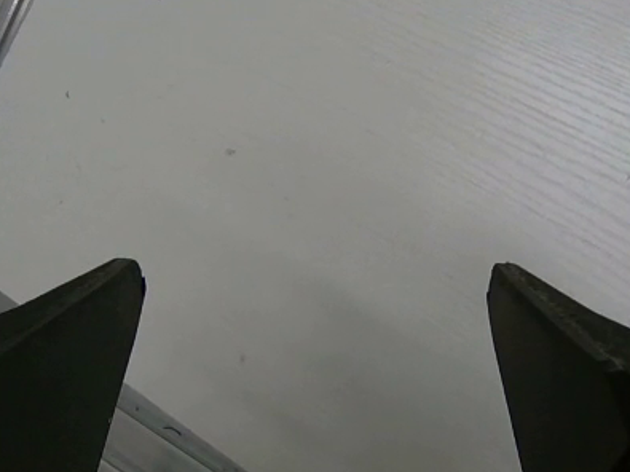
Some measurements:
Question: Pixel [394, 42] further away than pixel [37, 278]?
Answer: nope

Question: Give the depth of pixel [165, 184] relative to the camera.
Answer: about 13.1 inches

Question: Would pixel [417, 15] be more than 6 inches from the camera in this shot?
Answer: yep

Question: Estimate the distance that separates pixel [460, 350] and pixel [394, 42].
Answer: about 5.9 inches

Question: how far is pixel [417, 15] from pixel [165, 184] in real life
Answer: about 6.1 inches

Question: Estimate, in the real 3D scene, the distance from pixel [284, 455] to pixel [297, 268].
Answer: about 3.6 inches

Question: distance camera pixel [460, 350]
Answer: about 11.3 inches

